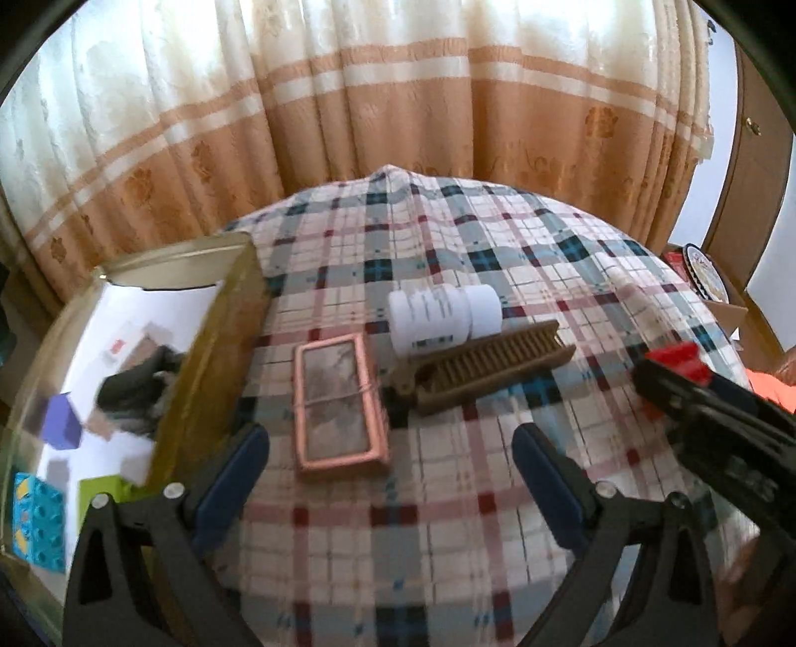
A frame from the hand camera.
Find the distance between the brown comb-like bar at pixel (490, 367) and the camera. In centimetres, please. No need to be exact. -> 14 centimetres
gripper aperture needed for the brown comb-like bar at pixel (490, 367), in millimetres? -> 29 millimetres
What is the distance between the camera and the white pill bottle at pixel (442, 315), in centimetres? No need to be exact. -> 14 centimetres
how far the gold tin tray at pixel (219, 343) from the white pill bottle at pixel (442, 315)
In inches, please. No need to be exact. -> 4 inches
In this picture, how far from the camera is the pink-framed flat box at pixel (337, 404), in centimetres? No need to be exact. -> 13 centimetres
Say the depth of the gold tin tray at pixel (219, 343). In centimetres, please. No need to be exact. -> 14 centimetres
